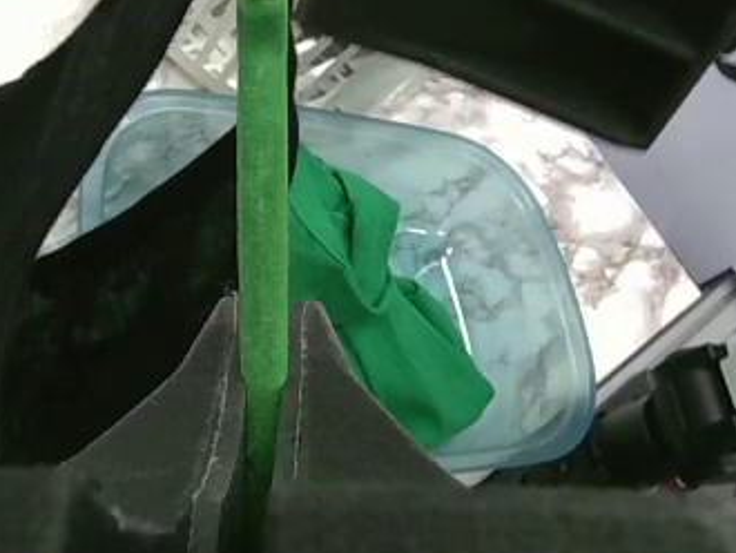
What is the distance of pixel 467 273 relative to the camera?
0.698 m

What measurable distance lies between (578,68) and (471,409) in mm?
444

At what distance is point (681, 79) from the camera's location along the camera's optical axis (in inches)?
7.07

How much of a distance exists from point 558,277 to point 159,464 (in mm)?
599

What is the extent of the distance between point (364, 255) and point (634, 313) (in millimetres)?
361

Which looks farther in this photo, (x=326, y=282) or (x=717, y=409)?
(x=717, y=409)

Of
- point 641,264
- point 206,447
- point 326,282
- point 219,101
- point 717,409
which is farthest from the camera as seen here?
point 641,264

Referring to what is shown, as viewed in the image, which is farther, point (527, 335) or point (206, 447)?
point (527, 335)

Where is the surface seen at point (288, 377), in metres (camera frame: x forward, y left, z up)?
(0.104, 0.009, -0.012)

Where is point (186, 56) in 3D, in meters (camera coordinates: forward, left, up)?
(0.634, 0.136, 0.164)

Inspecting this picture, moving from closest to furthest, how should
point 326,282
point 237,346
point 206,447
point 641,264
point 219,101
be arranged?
point 206,447 → point 237,346 → point 326,282 → point 219,101 → point 641,264

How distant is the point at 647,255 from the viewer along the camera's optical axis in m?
0.875

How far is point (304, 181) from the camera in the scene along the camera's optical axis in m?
0.529

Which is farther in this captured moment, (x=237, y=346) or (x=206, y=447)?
(x=237, y=346)

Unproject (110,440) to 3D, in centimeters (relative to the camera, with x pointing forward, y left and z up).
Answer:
(8.6, 2.5, -1.6)

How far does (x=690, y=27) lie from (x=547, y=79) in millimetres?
30

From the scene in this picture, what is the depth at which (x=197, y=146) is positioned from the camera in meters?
0.575

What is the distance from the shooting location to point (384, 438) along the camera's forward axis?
0.087 meters

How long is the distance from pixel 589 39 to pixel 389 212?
0.401m

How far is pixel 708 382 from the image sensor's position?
610 millimetres

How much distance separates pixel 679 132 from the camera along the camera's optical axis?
912 mm

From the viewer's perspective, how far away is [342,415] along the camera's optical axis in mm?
92

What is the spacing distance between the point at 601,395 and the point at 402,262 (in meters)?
0.209
